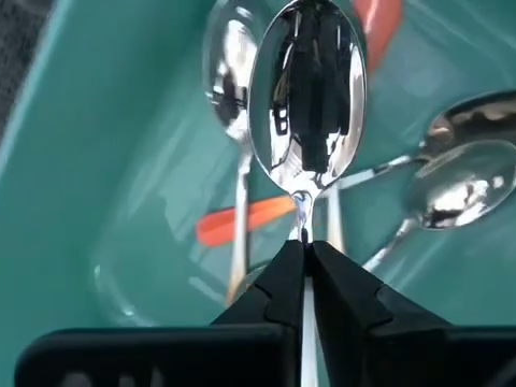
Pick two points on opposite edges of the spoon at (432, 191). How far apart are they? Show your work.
True size ~ 2.9 cm
Edge pixels: (421, 169), (451, 228)
Size in the image = sqrt((451 - 421)**2 + (228 - 169)**2) = 66 px
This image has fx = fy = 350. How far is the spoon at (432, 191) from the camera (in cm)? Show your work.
Distance = focal length * true size / size in the image = 350 * 2.9 / 66 = 15.4 cm
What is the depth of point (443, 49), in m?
0.151
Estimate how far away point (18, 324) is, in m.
0.158
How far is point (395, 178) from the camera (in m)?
0.166
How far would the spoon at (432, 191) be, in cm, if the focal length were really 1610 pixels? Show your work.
Distance = focal length * true size / size in the image = 1610 * 2.9 / 66 = 70.7 cm
